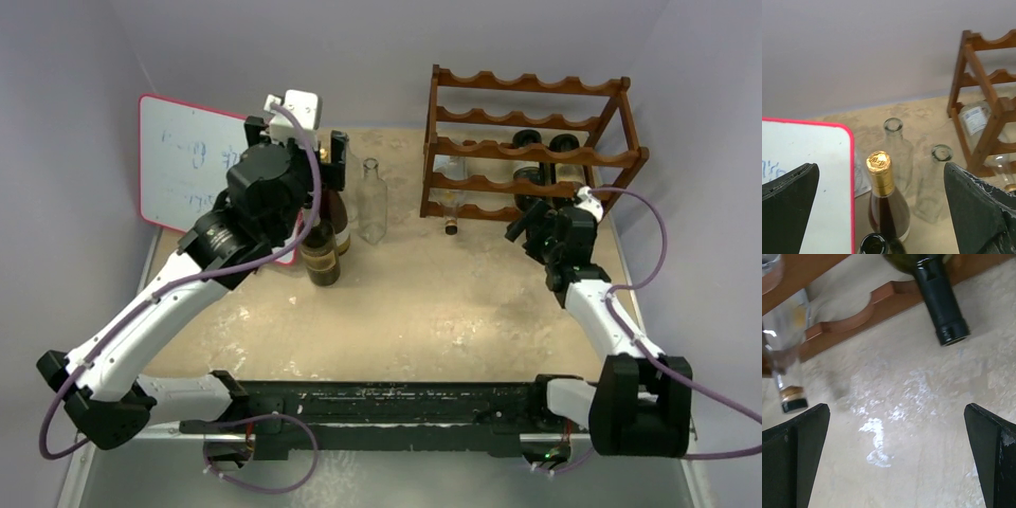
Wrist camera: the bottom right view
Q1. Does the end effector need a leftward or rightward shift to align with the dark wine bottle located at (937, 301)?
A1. right

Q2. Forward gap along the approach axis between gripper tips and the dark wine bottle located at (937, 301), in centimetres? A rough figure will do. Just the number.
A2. 10

